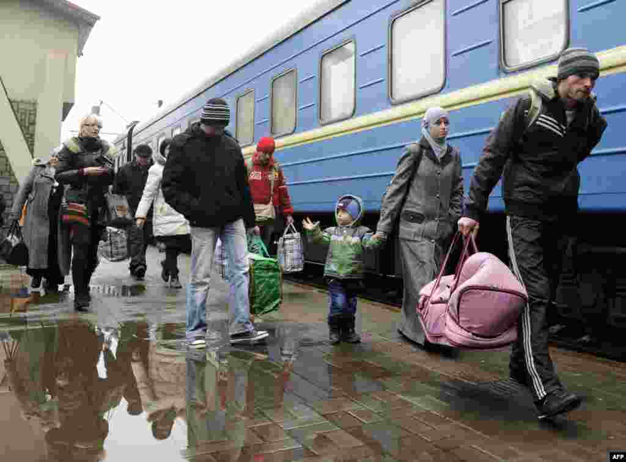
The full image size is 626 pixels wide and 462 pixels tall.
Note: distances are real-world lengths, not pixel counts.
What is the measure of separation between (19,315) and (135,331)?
1.28 metres

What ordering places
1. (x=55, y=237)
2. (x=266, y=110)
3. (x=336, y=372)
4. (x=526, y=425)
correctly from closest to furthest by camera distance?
(x=526, y=425) < (x=336, y=372) < (x=55, y=237) < (x=266, y=110)

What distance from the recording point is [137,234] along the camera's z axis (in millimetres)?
8125

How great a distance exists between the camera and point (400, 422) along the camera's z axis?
2869 millimetres

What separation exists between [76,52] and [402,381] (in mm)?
14818

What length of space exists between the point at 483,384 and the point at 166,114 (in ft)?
37.9

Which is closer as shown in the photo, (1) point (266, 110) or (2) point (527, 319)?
(2) point (527, 319)

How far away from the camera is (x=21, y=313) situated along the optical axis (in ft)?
17.9

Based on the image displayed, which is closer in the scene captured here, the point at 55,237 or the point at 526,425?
the point at 526,425

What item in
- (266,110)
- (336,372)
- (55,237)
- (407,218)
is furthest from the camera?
(266,110)

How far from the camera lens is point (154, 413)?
301 centimetres

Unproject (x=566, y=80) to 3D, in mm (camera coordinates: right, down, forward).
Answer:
(1227, -730, 3010)

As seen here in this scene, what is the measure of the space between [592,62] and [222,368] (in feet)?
8.55

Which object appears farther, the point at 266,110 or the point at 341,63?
the point at 266,110

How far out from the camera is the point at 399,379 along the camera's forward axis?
3.60 metres

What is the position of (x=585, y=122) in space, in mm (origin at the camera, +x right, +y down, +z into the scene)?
(1368, -544, 3113)

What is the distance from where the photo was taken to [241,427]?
9.09ft

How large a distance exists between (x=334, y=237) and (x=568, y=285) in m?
1.84

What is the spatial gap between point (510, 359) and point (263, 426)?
4.86 ft

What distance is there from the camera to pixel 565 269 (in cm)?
477

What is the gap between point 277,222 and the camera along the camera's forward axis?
263 inches

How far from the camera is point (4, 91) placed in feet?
45.0

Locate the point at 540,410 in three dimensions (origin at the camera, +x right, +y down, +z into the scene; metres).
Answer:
(1.06, 0.83, 2.88)
